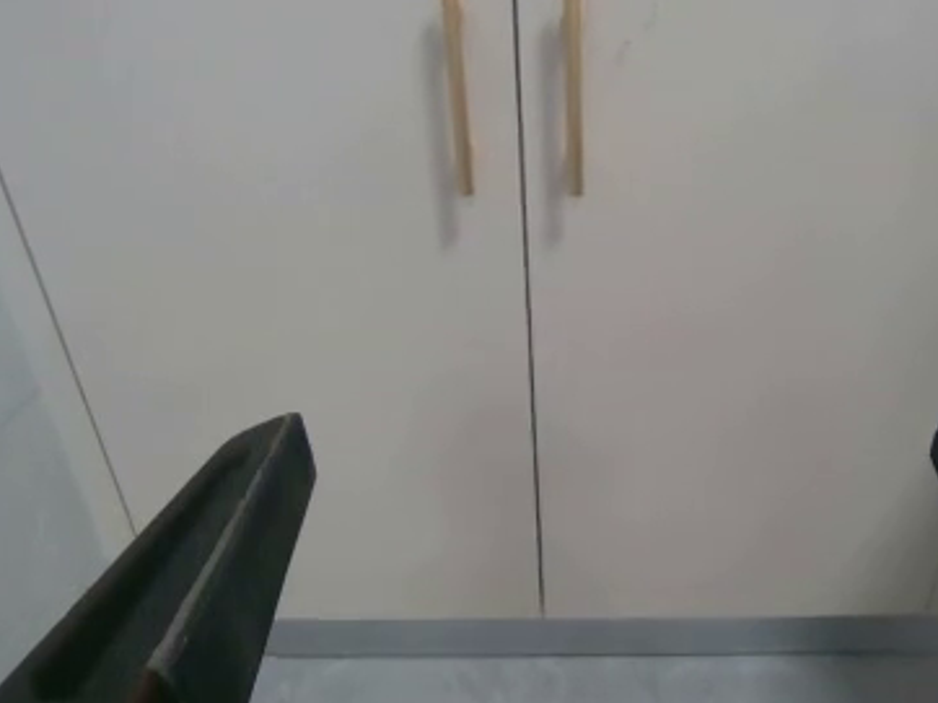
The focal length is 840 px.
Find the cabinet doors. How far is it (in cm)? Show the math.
Position in the image: (514, 284)
Edge pixels: (55, 315), (526, 295)
Apparent span = √((526 - 55)² + (315 - 295)²) = 471 px
Actual span ≈ 38.6 cm
Depth = focal length × actual span / apparent span = 840 × 38.6 / 471 = 68.8 cm
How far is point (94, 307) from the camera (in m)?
0.680
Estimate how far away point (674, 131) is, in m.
0.611
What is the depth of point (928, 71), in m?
0.590
